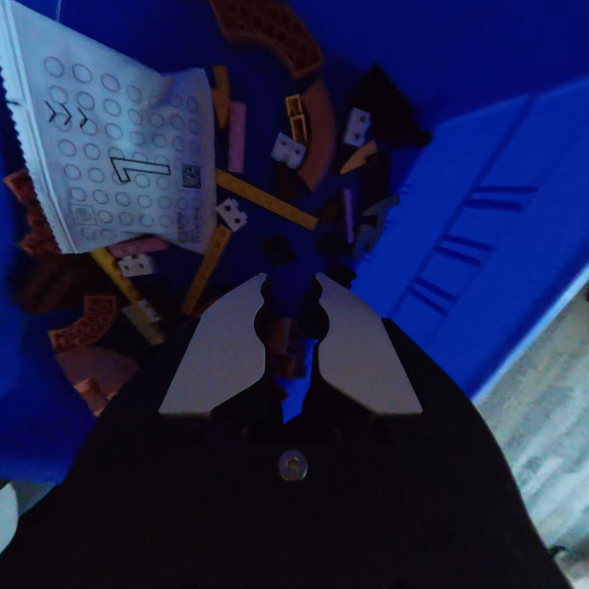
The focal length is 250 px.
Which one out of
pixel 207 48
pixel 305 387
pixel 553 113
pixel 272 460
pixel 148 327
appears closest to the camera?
pixel 272 460

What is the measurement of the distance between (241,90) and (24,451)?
0.230m

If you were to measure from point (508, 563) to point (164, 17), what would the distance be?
0.198m

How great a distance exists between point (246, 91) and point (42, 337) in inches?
7.42

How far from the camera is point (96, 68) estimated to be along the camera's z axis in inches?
3.84

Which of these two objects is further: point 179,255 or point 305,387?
point 305,387

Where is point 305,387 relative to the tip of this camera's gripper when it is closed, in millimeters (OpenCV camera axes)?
(9, 78, 37)

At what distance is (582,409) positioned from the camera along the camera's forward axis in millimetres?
1299

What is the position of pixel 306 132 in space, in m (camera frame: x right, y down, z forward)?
(0.006, -0.085, 0.130)

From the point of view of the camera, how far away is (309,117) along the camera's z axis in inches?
4.95

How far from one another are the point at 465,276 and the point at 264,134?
0.393 ft

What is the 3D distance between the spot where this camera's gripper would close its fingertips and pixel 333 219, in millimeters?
46

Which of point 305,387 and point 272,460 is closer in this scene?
point 272,460

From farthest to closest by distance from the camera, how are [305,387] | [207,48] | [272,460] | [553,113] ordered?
[305,387]
[207,48]
[553,113]
[272,460]

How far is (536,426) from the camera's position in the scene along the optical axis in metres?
1.318

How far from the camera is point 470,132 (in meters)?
0.120

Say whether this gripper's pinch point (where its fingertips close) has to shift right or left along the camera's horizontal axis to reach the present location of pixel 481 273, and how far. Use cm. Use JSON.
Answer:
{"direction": "right", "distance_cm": 7.5}

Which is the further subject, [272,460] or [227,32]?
[227,32]

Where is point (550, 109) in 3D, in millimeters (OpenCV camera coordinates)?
(95, -69, 91)

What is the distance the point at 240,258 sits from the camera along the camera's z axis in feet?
0.510

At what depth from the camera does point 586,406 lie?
1292 millimetres

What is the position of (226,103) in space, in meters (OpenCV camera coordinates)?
(-0.032, -0.091, 0.118)

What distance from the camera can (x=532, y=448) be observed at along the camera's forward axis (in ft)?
4.550

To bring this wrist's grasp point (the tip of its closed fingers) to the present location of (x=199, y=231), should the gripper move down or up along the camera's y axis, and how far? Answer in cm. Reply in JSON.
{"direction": "up", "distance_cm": 2.5}

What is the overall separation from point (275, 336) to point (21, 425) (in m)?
0.161

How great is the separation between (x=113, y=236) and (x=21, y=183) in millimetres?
38

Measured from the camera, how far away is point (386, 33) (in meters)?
0.102
